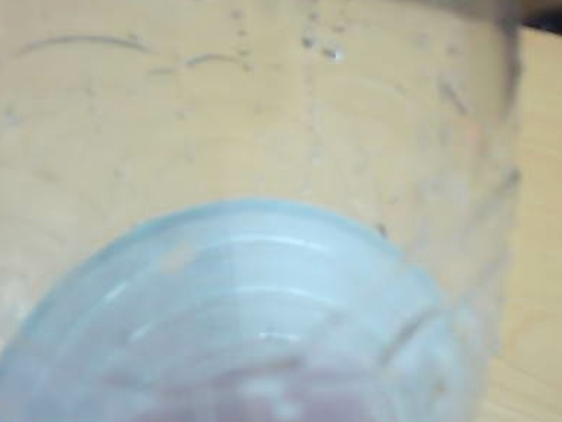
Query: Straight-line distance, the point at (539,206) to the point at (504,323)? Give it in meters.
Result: 0.119 meters
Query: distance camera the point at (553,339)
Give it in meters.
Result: 0.319 meters
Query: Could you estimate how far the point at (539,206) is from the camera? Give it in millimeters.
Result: 415 millimeters
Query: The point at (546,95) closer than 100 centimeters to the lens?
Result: yes
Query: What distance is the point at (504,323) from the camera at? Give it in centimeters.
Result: 32.6 centimeters
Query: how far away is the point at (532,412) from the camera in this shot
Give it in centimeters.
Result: 28.2 centimeters
